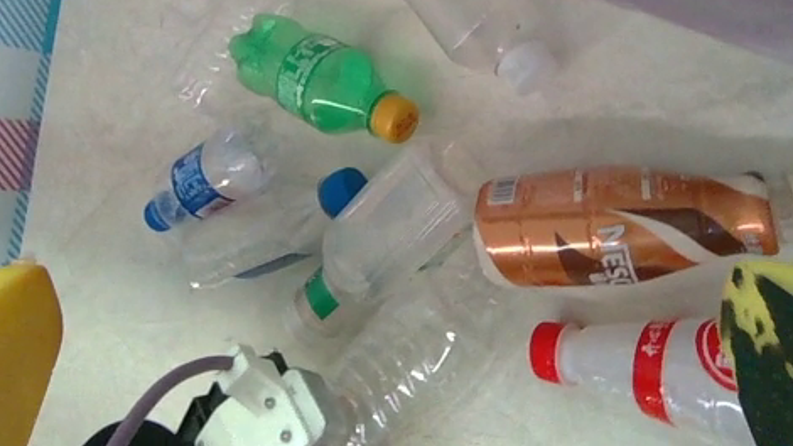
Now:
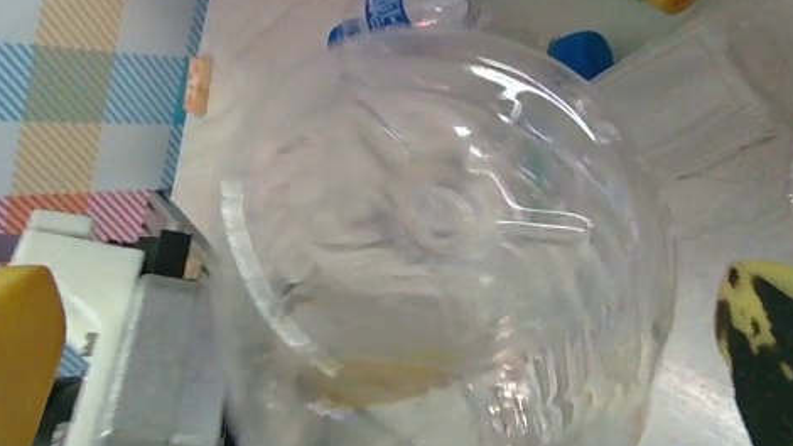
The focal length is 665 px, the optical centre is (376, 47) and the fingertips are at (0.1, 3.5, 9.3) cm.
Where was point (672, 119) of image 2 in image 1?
[403, 223]
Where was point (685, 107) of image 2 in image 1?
[410, 212]
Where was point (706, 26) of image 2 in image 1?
[413, 148]
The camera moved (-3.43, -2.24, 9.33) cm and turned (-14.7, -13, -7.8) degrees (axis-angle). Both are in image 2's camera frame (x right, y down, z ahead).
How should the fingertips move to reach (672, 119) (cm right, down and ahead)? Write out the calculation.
Match in image 1: (403, 223)
Lens distortion: small
Without the rotation = (403, 223) rotated by (14.7, 13, 7.8) degrees = (542, 63)
Parallax in x = 542 - 672 = -130 px
Pixels from centre = 542 - 376 = 166 px
Depth = (focal length · move right - pixels from centre · move ahead) / parallax = (665 · (-3.43) - 166 · 9.33) / (-130) = (-2280.95 - 1548.78) / (-130) = -3829.73 / (-130) = 29.5 cm
Right of the camera = (x - centre x) · depth / focal length = (672 - 376) · 29.5 / 665 = 13.1 cm
Down from the camera = (y - centre y) · depth / focal length = (119 - 47) · 29.5 / 665 = 3.2 cm
Offset = (right, down, depth) - fingertips = (13.1, 3.2, 29.5) - (0.1, 3.5, 9.3) = (13.0, -0.3, 20.2) cm
Between the fingers? no
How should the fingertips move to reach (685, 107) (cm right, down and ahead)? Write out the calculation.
Match in image 1: (410, 212)
Lens distortion: small
Without the rotation = (410, 212) rotated by (14.7, 13, 7.8) degrees = (551, 54)
Parallax in x = 551 - 685 = -134 px
Pixels from centre = 551 - 376 = 175 px
Depth = (focal length · move right - pixels from centre · move ahead) / parallax = (665 · (-3.43) - 175 · 9.33) / (-134) = (-2280.95 - 1632.75) / (-134) = -3913.7 / (-134) = 29.2 cm
Right of the camera = (x - centre x) · depth / focal length = (685 - 376) · 29.2 / 665 = 13.6 cm
Down from the camera = (y - centre y) · depth / focal length = (107 - 47) · 29.2 / 665 = 2.6 cm
Offset = (right, down, depth) - fingertips = (13.6, 2.6, 29.2) - (0.1, 3.5, 9.3) = (13.5, -0.9, 19.9) cm
Between the fingers? no
